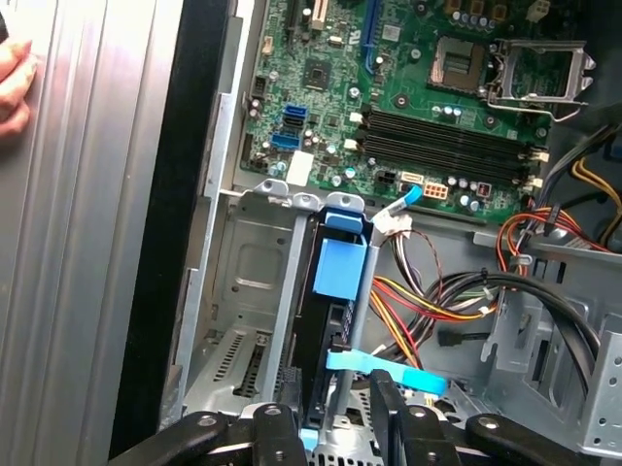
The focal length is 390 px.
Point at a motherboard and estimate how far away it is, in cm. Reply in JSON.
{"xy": [379, 97], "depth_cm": 31.5}
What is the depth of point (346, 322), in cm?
19.1
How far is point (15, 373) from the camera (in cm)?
34.9
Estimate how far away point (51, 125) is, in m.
0.331
